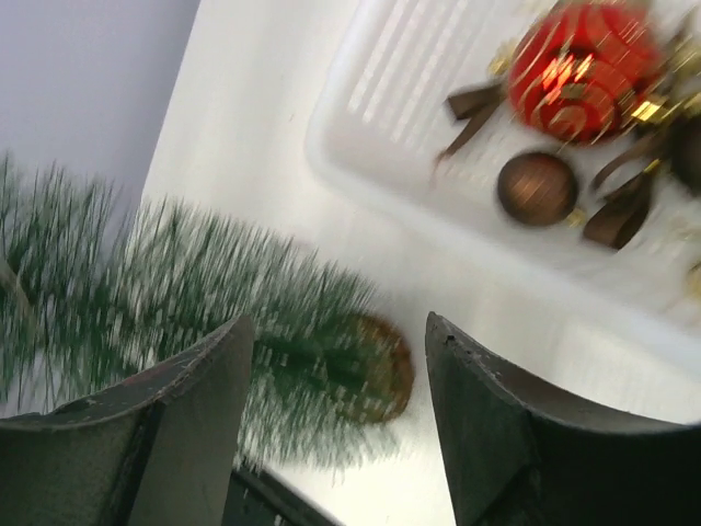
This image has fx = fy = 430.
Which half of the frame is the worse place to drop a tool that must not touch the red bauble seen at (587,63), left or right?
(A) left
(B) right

B

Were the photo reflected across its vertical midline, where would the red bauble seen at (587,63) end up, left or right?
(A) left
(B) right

A

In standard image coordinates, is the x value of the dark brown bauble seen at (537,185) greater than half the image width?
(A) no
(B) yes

B

